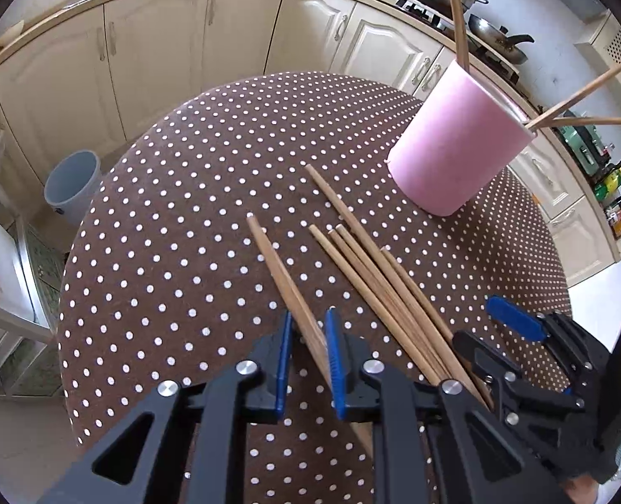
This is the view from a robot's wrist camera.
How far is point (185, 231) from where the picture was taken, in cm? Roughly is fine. 14 centimetres
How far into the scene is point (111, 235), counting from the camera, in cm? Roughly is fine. 12 centimetres
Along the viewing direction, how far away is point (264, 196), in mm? 161 millimetres
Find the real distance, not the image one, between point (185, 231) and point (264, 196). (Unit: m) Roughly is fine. 0.06 metres
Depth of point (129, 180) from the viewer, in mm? 138 millimetres
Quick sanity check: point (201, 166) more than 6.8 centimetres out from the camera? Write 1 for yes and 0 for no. 1
